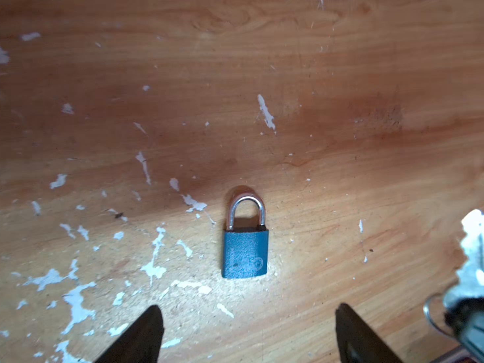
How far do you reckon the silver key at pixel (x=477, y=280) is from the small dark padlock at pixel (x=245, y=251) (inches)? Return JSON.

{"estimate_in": 12.5}

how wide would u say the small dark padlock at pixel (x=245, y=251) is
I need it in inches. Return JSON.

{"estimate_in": 1.4}

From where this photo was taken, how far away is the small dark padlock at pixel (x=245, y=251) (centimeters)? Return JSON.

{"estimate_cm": 17.3}

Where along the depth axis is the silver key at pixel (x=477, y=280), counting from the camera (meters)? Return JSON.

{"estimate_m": 0.280}

